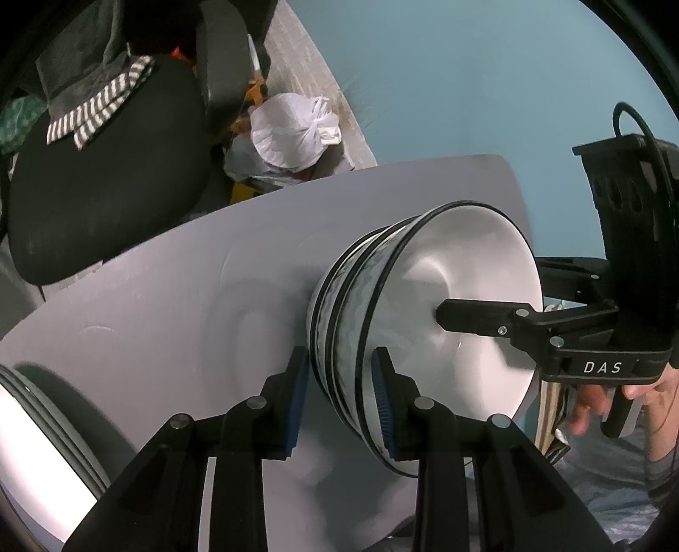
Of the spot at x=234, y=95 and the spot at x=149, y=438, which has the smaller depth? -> the spot at x=149, y=438
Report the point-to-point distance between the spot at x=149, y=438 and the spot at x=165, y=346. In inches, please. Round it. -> 3 inches
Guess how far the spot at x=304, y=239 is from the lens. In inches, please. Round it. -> 6 inches
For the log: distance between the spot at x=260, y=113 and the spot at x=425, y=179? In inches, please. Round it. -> 18 inches
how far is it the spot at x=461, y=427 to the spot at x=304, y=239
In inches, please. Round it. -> 5 inches
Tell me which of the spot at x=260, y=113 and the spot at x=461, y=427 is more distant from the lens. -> the spot at x=260, y=113
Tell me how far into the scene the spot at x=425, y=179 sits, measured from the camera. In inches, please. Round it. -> 8 inches
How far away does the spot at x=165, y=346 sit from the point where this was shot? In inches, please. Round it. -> 5 inches
